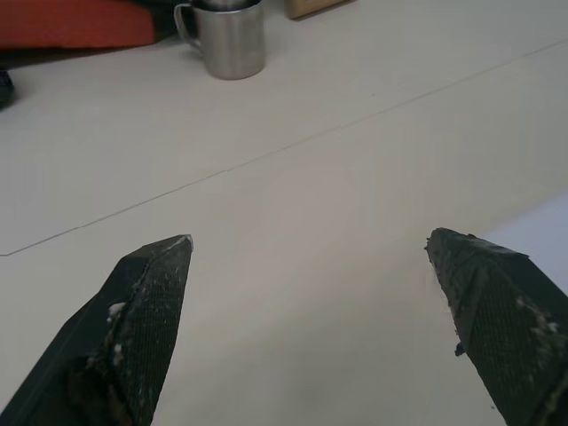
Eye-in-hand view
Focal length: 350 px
### is the camera less than 130 millimeters away from the spot at column 437, row 237
(Y/N)
Y

### Which one's further back, the spot at column 438, row 240 or the spot at column 477, row 82? Answer in a sentence.
The spot at column 477, row 82 is further away.

### Identify whichever of the spot at column 214, row 22 and the spot at column 521, row 370 lies farther from the camera. Tell me briefly.
Farther: the spot at column 214, row 22

### For this image, determine the depth of the spot at column 88, row 226. Answer in mm. Tell me briefly.
Approximately 269 millimeters.

